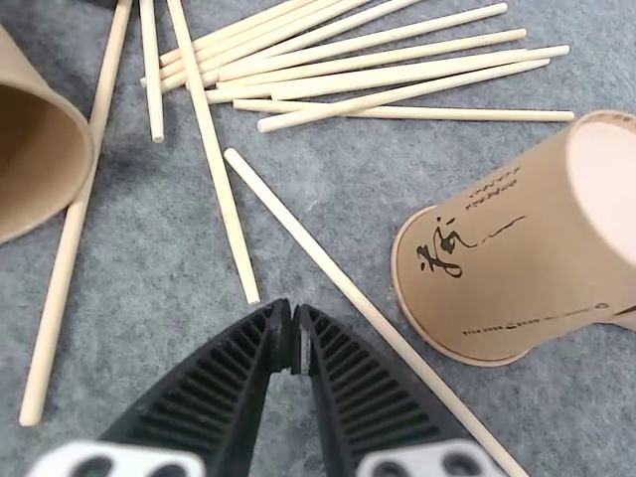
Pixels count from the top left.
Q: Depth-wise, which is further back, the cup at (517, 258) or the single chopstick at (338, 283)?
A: single chopstick
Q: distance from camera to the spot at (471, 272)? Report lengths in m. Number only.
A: 0.146
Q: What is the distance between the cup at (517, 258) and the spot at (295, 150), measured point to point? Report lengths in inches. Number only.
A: 4.1
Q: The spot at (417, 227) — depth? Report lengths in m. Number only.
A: 0.177
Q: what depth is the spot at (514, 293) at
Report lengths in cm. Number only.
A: 13.6
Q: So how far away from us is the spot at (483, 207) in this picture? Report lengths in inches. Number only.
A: 5.4
